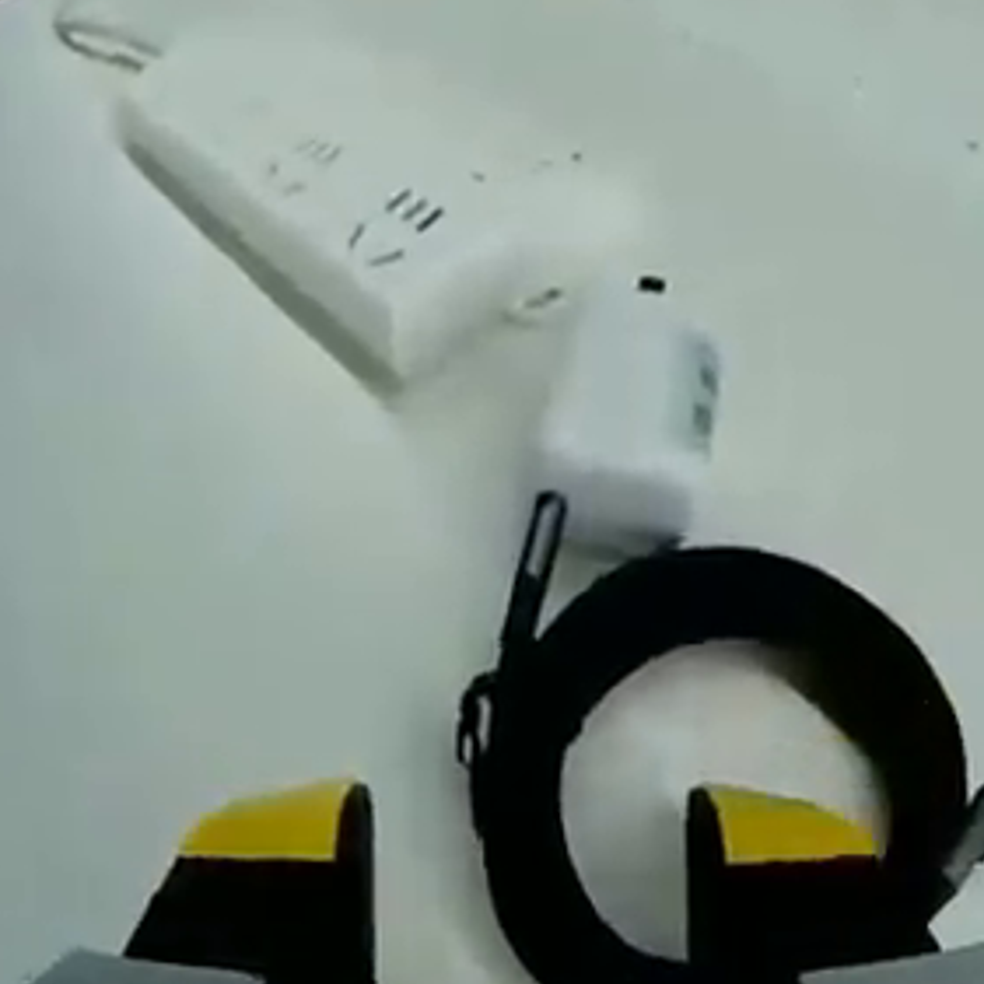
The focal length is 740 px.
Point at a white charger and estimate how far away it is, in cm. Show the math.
Pixel: (625, 439)
Edge pixels: (552, 402), (712, 424)
Size in pixels = √((712 − 552)² + (424 − 402)²) = 162 px
Actual size ≈ 3.1 cm
Depth = focal length × actual size / size in pixels = 740 × 3.1 / 162 = 14.2 cm
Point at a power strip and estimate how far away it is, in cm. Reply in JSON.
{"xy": [414, 211], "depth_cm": 18.2}
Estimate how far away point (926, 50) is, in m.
0.338
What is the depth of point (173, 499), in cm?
16.8
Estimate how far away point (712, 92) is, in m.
0.279
